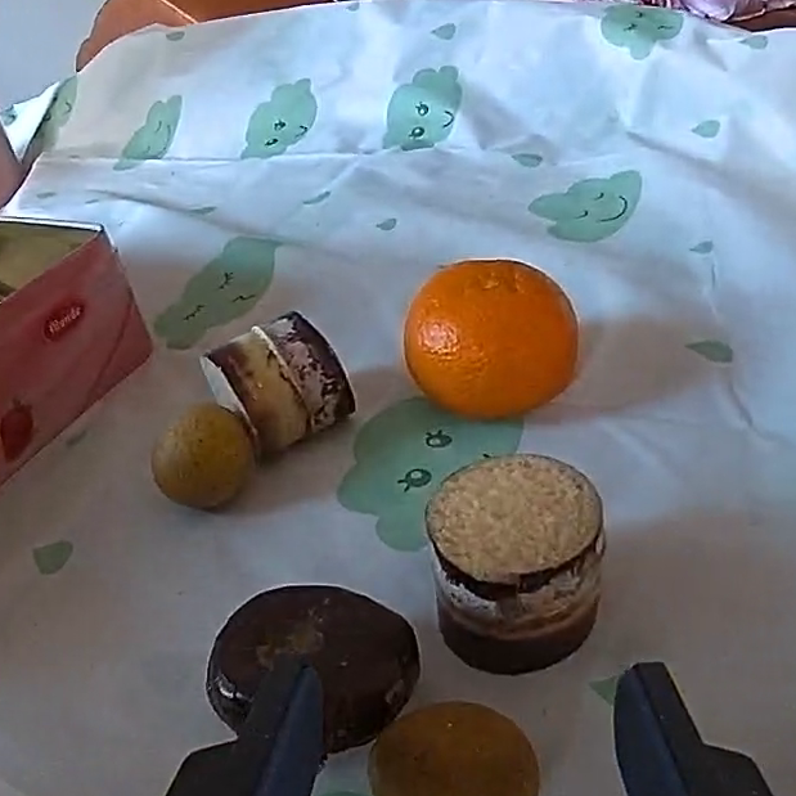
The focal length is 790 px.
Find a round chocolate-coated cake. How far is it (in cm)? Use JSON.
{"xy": [354, 638], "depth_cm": 13.9}
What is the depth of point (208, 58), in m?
0.440
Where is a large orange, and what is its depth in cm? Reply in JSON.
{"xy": [489, 336], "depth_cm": 19.5}
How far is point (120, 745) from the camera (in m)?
0.147
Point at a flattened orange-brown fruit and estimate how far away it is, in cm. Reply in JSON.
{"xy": [454, 776], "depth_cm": 11.7}
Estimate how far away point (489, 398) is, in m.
0.201
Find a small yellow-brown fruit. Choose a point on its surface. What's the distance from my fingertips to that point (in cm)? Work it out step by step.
Where the fingertips would meet: at (470, 697), depth: about 12.9 cm
Small yellow-brown fruit: at (202, 455), depth: about 18.7 cm
Ahead = object depth - fingertip depth = 18.7 - 12.9 = 5.8 cm
Right of the fingertips: about -6.5 cm
Down from the fingertips: about -4.2 cm
Distance = sqrt(ahead^2 + right^2 + down^2) = sqrt(5.8^2 + (-6.5)^2 + (-4.2)^2) = 9.7 cm
